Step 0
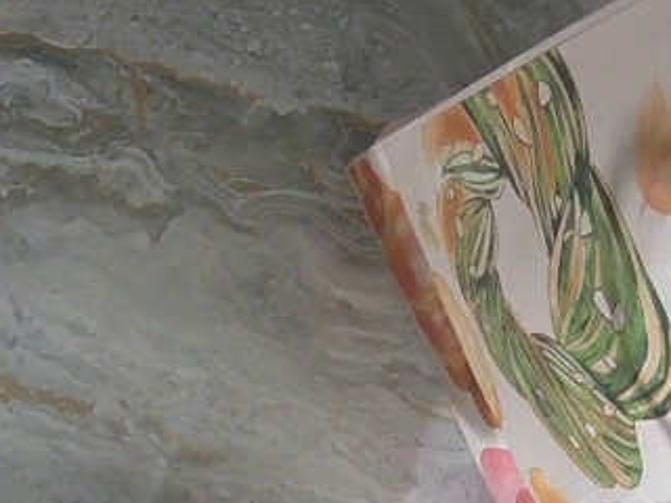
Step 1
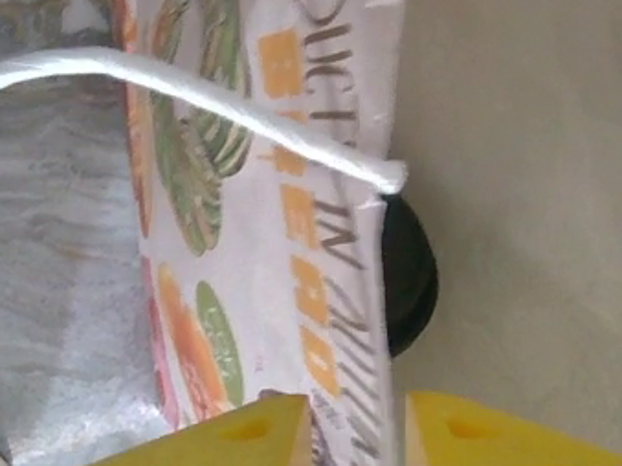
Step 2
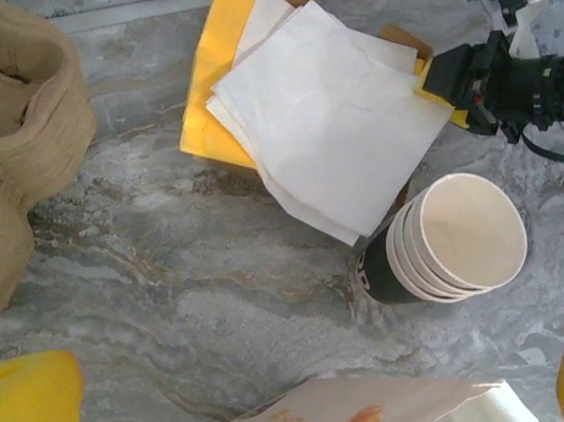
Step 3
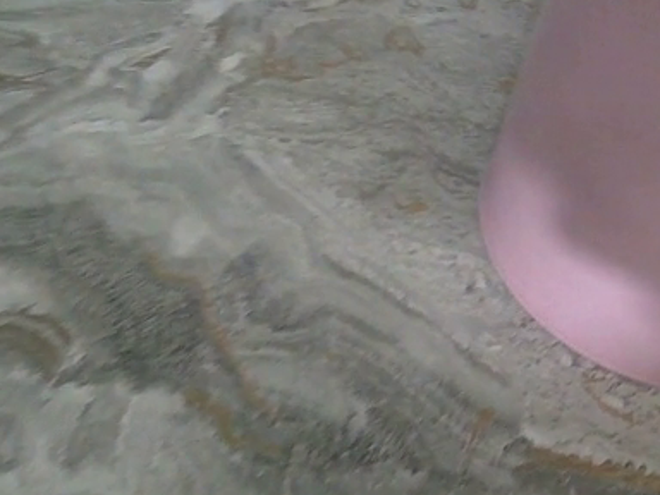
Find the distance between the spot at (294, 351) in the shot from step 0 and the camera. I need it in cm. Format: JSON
{"estimate_cm": 33.1}

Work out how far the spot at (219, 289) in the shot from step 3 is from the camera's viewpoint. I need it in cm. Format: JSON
{"estimate_cm": 18.3}

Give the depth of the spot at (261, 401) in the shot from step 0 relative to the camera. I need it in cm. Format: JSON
{"estimate_cm": 32.7}

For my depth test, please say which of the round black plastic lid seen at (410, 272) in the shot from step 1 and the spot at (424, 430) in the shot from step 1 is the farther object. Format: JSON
{"estimate": "round black plastic lid seen at (410, 272) in the shot from step 1"}

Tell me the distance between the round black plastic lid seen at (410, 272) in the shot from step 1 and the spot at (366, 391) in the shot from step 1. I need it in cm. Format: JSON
{"estimate_cm": 16.7}

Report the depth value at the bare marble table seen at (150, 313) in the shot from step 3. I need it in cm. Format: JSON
{"estimate_cm": 17.8}

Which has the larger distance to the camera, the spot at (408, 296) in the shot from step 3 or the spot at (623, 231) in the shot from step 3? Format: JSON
{"estimate": "spot at (408, 296) in the shot from step 3"}

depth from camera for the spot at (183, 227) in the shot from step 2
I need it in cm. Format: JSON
{"estimate_cm": 45.2}

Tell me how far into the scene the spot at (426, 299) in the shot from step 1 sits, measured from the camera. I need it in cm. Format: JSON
{"estimate_cm": 28.9}

